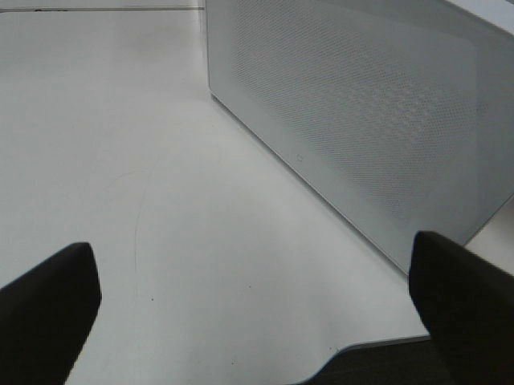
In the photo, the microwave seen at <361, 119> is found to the right of the gripper.
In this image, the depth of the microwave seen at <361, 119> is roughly 0.338 meters.
